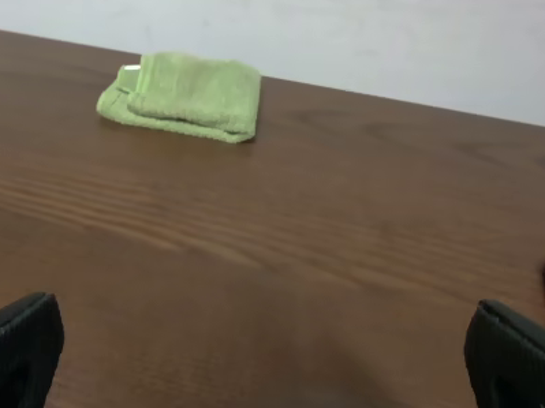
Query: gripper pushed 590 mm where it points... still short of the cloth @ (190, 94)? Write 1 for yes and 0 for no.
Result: 0
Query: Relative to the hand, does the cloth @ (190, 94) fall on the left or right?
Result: left
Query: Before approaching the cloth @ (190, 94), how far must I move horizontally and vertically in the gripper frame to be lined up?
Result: 78 mm left / 74 mm down
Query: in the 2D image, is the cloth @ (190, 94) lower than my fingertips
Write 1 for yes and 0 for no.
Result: 0
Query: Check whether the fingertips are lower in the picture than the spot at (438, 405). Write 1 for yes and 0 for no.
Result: 0
